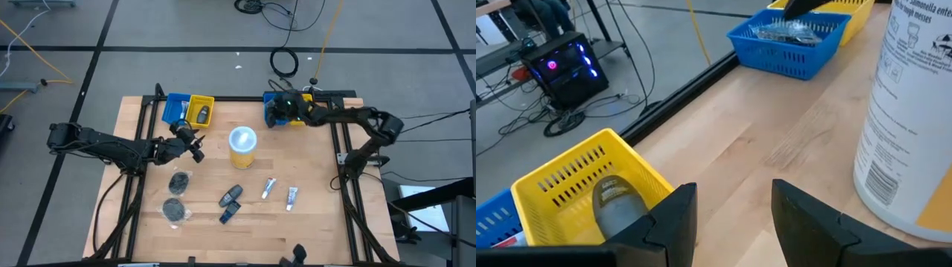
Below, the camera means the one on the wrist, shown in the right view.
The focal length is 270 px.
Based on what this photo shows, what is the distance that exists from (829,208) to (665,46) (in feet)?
9.83

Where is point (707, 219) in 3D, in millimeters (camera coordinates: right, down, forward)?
(-7, 86, 264)

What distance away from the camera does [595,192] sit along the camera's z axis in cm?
26.3

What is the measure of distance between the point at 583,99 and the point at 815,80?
91.37 inches

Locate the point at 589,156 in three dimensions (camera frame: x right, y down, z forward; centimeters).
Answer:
(-13.7, 2.5, 29.3)

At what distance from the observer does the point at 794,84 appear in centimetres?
40.4

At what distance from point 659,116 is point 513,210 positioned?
20.7 cm

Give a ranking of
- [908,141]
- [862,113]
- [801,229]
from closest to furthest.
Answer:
[801,229]
[908,141]
[862,113]

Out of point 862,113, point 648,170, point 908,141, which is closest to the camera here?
point 908,141

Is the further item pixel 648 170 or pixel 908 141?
pixel 648 170

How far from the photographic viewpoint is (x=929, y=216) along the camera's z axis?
0.626 feet

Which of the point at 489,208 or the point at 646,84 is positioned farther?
the point at 646,84

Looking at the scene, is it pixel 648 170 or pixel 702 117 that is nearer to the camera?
pixel 648 170

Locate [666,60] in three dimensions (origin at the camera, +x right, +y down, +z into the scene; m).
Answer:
(-0.458, -0.700, 2.598)

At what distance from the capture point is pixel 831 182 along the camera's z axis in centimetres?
26.8

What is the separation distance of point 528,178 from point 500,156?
7.152ft

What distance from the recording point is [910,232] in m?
0.21

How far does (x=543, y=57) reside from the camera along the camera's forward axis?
2.17m

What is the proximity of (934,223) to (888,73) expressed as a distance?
11.7 cm

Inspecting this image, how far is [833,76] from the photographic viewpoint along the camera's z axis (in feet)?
1.31

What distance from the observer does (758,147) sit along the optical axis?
1.060 feet

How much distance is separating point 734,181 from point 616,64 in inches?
109.46

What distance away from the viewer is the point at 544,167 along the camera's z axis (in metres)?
0.27
